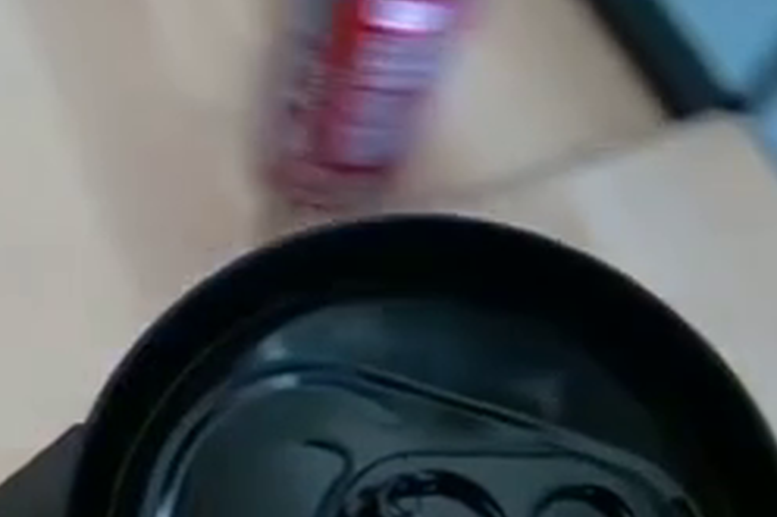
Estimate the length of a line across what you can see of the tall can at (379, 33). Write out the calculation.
Real size ≈ 5.4 cm
Opposite edges: (282, 20), (453, 43)
Size in pixels = sqrt((453 - 282)^2 + (43 - 20)^2) = 173 px
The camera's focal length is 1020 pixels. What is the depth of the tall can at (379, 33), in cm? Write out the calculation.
Distance from the camera = focal length * real size / size in pixels = 1020 * 5.4 / 173 = 31.8 cm
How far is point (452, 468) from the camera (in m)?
0.08
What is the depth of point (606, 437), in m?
0.08
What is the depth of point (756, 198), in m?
0.37
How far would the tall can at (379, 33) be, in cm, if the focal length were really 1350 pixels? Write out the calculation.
Distance from the camera = focal length * real size / size in pixels = 1350 * 5.4 / 173 = 42.1 cm
